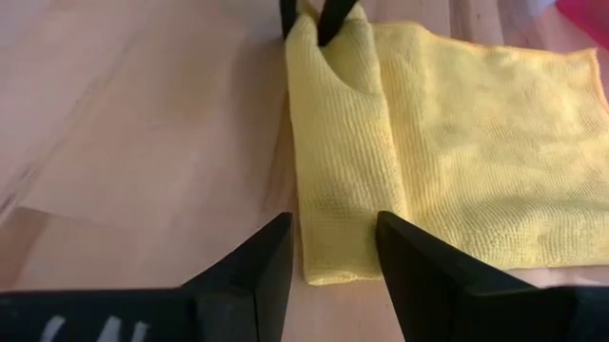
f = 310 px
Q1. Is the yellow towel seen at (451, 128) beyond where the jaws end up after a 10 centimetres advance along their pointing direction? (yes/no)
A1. no

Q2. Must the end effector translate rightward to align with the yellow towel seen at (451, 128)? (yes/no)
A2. yes

